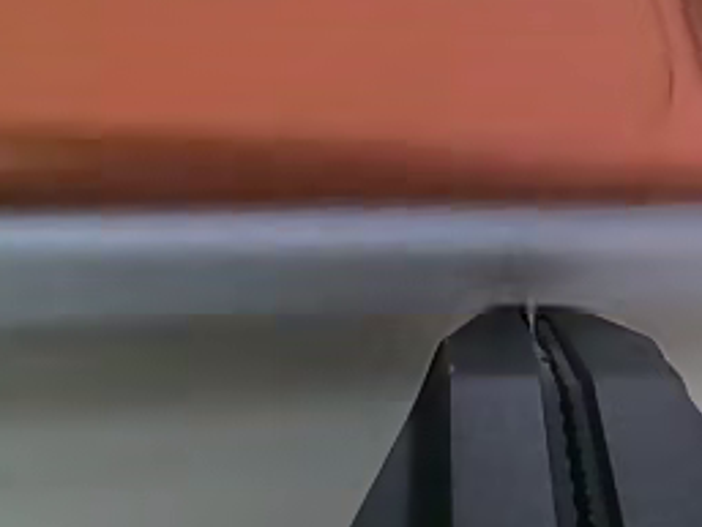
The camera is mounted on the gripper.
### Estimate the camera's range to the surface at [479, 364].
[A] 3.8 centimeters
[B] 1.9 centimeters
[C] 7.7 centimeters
C

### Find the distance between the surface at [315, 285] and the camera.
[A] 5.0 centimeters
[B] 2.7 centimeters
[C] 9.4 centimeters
C

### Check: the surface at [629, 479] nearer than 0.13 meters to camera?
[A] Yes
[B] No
A

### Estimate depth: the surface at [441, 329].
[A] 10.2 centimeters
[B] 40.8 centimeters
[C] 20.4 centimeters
A

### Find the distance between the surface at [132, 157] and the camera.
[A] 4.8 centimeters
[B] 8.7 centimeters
B

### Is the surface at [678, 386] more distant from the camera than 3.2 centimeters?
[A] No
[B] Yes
B

